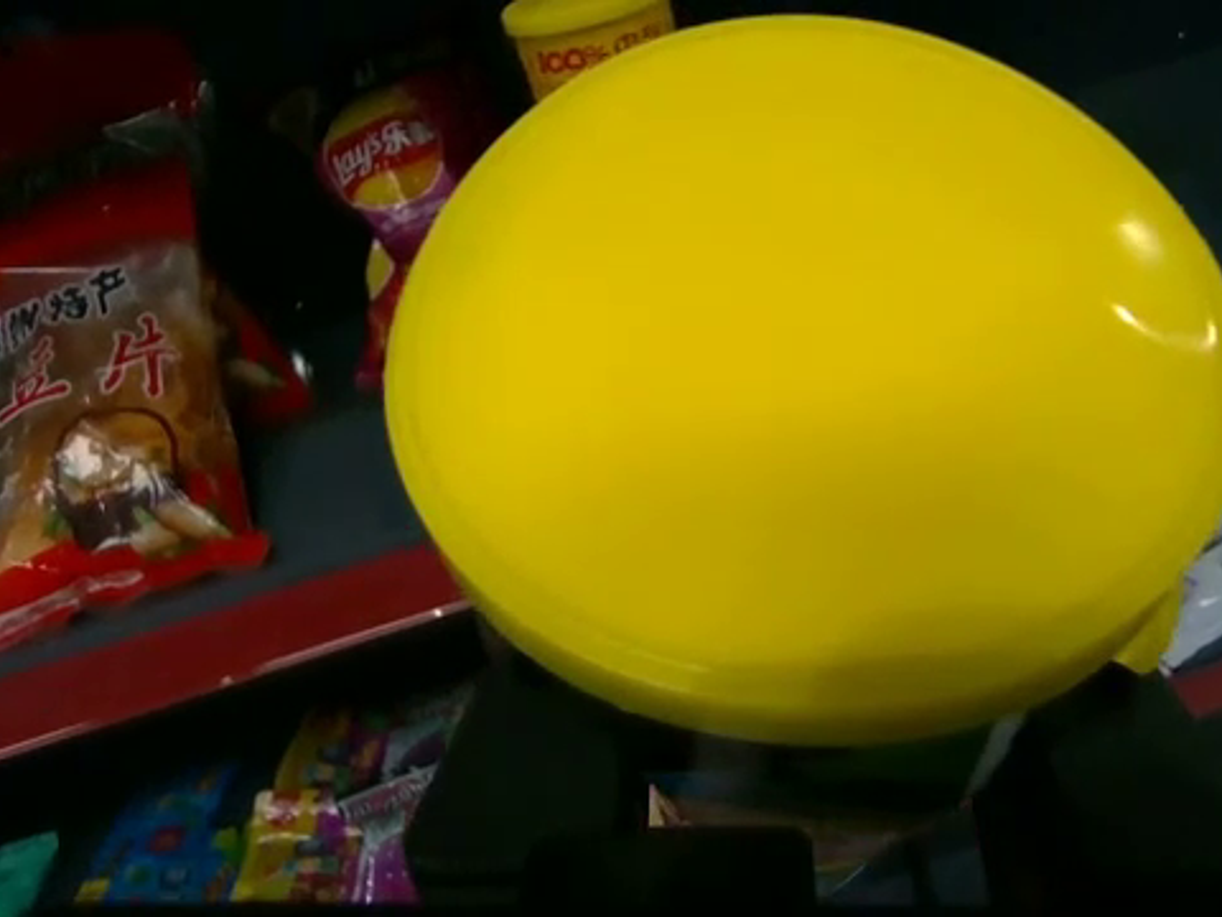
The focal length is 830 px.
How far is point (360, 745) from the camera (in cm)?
82.4
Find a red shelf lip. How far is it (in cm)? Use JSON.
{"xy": [54, 701], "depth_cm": 42.2}
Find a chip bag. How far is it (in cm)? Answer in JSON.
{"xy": [95, 510], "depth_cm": 42.8}
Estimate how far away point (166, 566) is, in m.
0.430
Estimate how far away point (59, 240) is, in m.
0.480
